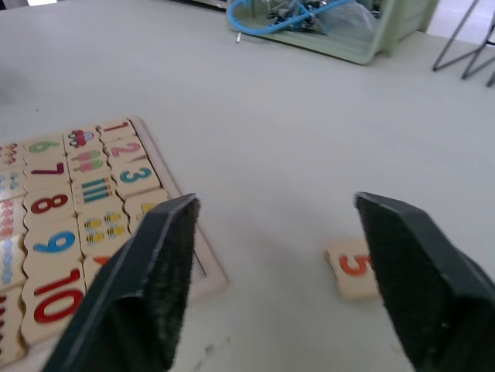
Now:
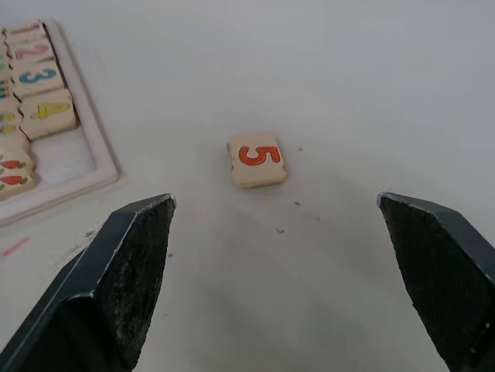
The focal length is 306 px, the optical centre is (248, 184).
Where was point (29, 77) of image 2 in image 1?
[128, 176]
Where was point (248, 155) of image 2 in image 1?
[349, 264]
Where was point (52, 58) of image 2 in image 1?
[145, 156]
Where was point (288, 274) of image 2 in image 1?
out of view
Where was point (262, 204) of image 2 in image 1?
[371, 317]
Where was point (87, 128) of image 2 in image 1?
hidden
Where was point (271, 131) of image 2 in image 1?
[360, 237]
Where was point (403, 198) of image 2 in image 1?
on the gripper
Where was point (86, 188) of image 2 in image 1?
[200, 296]
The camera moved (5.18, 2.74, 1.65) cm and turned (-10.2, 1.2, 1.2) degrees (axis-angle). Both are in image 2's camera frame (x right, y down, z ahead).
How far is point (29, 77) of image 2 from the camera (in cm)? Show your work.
In image 1: (128, 176)
Lens distortion: small
With the camera's turn undone = (128, 176) rotated by (10.2, -1.2, -1.2) degrees = (117, 123)
Disparity in x = 117 - 29 = 88 px
Pixels from centre = 117 - 248 = -131 px
Depth = (focal length × move right - pixels from centre × move ahead) / disparity = (306 × 5.18 - (-131) × 1.65) / 88 = (1585.08 - (-216.15)) / 88 = 1801.23 / 88 = 20.5 cm
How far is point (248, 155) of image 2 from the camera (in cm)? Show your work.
In image 1: (349, 264)
Lens distortion: small
With the camera's turn undone = (349, 264) rotated by (10.2, -1.2, -1.2) degrees = (340, 206)
Disparity in x = 340 - 248 = 92 px
Pixels from centre = 340 - 248 = 92 px
Depth = (focal length × move right - pixels from centre × move ahead) / disparity = (306 × 5.18 - 92 × 1.65) / 92 = (1585.08 - 151.8) / 92 = 1433.28 / 92 = 15.6 cm
